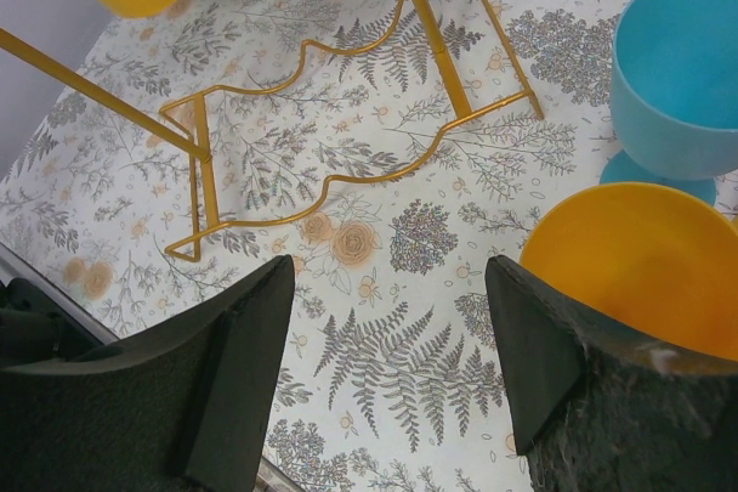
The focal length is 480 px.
- jaw tip to the floral cloth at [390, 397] distance (centimetres): 23.8
